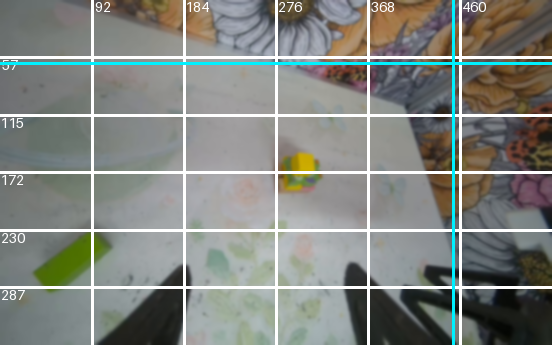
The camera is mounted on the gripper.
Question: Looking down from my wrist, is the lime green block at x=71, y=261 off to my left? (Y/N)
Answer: Y

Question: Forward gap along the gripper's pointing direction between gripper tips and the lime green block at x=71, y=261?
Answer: 0.102 metres

